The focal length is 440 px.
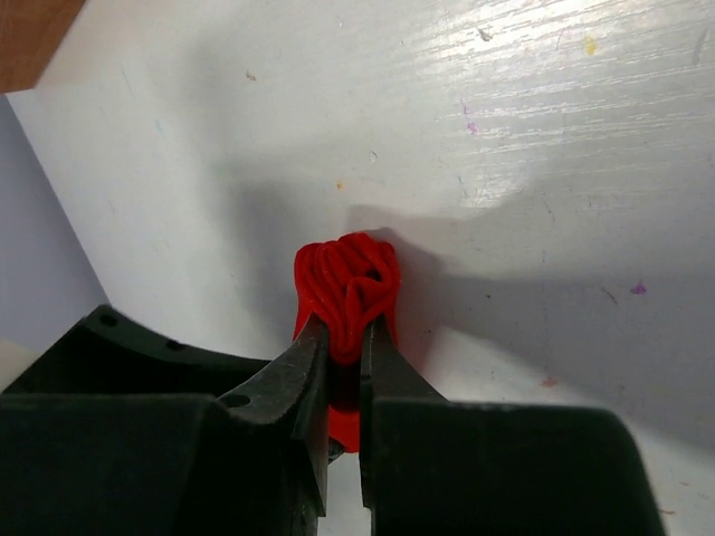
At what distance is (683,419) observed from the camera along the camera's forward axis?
0.341 feet

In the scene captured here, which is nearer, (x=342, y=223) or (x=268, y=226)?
(x=342, y=223)

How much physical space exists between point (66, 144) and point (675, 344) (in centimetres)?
47.8

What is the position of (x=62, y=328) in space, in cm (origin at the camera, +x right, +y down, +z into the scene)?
(-40.5, 8.4, 57.8)

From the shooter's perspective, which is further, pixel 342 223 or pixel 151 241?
pixel 151 241

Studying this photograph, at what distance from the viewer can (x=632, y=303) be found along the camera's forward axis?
10.1 cm

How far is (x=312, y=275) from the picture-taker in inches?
5.59

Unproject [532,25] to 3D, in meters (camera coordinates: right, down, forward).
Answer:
(0.035, -0.051, 0.091)

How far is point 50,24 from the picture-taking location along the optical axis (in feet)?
0.847

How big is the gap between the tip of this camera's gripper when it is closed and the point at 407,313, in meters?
0.023

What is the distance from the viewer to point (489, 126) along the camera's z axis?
0.107 m

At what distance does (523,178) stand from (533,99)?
0.060 ft

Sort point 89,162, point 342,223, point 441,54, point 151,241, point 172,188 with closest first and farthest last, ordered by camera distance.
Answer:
point 441,54 → point 342,223 → point 172,188 → point 151,241 → point 89,162

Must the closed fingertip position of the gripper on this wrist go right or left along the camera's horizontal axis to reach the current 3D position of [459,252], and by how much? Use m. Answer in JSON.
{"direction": "right", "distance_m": 0.033}

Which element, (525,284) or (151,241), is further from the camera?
(151,241)

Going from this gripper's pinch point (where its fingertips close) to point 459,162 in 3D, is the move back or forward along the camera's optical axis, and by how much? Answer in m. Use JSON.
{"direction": "back", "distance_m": 0.032}

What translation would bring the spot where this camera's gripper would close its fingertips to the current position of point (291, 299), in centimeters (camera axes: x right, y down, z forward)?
(-3.2, -0.2, 6.8)

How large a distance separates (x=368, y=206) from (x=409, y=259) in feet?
0.076

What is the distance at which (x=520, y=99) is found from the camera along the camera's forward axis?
0.100 metres

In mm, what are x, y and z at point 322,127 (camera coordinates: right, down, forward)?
(-15, -47, 150)

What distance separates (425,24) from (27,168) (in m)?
0.615

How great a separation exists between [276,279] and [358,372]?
0.109 meters

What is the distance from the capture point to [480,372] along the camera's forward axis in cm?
14.6

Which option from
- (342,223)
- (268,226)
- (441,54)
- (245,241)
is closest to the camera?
(441,54)

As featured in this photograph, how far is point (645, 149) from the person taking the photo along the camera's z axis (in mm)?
86

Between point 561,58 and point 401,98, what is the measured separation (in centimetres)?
4.4

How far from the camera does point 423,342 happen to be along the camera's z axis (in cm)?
16.0
